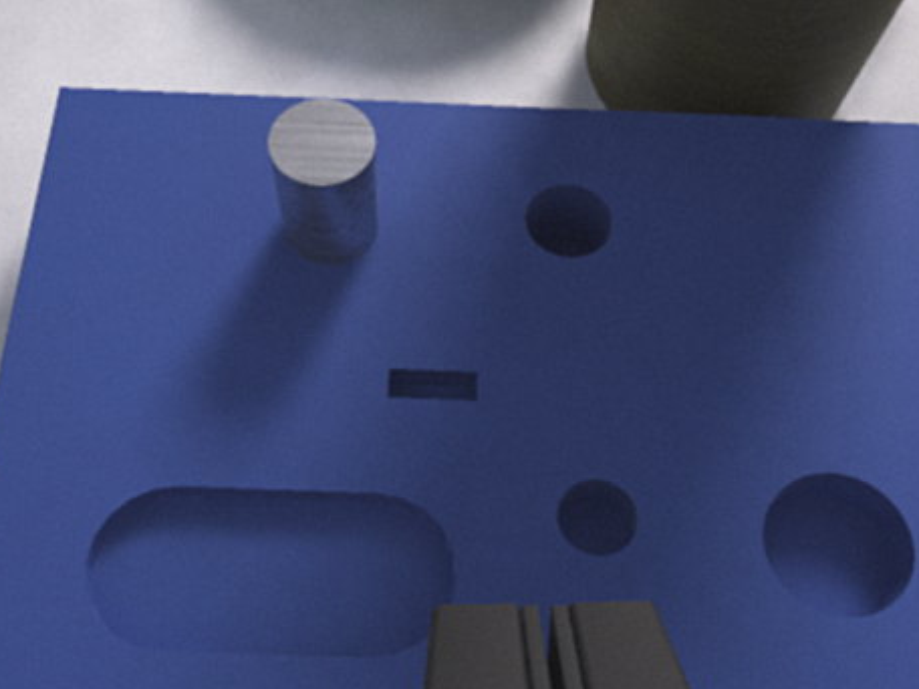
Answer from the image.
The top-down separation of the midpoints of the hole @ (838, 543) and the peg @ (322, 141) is 4.5 in.
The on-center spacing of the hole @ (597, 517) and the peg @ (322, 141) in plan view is 3.1 in.
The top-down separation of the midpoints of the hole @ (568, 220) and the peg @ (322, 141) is 1.9 in.
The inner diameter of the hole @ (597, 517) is 0.6 in.
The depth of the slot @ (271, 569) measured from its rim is 0.2 in.
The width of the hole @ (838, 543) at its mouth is 1.1 in.
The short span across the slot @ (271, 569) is 1.2 in.
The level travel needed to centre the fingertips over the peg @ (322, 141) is 4.3 in.
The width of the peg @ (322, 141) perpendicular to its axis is 0.8 in.
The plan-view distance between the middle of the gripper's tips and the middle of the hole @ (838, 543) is 3.0 in.
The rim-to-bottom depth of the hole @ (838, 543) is 0.4 in.
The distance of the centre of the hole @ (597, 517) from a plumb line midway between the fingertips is 1.9 in.
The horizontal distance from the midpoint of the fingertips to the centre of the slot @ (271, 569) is 2.0 in.
